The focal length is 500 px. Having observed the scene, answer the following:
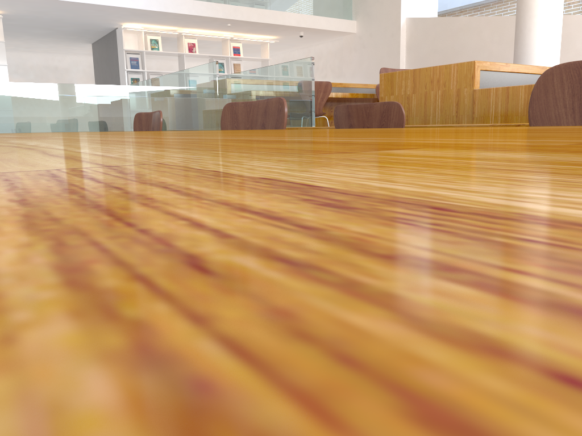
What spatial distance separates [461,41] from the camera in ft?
25.6

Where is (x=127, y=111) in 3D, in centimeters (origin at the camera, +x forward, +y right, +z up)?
(291, -95, 62)

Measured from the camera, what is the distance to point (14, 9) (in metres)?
7.21

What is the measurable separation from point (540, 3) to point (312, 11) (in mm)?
4949

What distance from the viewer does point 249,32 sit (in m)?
9.29

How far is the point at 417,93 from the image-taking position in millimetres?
3158

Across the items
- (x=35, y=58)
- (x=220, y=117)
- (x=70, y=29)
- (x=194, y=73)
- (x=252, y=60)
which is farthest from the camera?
(x=35, y=58)

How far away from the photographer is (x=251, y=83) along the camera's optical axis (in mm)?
4460

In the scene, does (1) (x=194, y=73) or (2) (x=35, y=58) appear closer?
(1) (x=194, y=73)

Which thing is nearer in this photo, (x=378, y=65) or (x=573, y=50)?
(x=573, y=50)

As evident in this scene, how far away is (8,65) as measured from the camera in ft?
36.3

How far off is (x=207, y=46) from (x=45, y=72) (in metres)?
3.88

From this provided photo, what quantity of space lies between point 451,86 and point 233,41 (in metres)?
7.45

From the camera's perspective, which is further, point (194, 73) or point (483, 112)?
point (194, 73)

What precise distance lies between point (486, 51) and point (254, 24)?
376 cm

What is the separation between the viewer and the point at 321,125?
5.76m

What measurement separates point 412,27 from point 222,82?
4.93 m

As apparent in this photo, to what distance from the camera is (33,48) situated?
417 inches

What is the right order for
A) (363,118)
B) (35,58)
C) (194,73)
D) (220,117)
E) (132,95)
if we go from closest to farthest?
(363,118)
(220,117)
(194,73)
(132,95)
(35,58)

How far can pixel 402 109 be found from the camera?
174cm

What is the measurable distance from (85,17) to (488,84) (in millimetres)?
6950

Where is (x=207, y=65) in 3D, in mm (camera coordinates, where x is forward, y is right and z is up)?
(5162, -859, 1563)

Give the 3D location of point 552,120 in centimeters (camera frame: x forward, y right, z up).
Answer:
(71, 37, 14)
